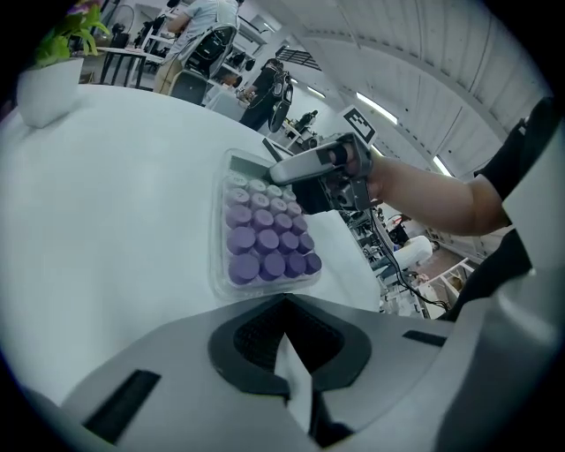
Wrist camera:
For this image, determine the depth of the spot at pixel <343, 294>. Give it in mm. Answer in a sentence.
Looking through the camera, the spot at pixel <343, 294> is about 206 millimetres away.
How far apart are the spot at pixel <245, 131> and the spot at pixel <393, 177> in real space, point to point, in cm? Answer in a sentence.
The vector from the spot at pixel <245, 131> to the spot at pixel <393, 177> has a length of 34.4 centimetres.
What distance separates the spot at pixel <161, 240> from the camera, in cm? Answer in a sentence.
Seen from the camera, the spot at pixel <161, 240> lies at a depth of 7.5 centimetres.
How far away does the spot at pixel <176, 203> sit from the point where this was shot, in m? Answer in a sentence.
The spot at pixel <176, 203> is at a depth of 0.096 metres.
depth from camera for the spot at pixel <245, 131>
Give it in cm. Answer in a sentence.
From the lens, the spot at pixel <245, 131> is about 29.5 centimetres away.
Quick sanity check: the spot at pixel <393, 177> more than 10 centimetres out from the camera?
Yes.
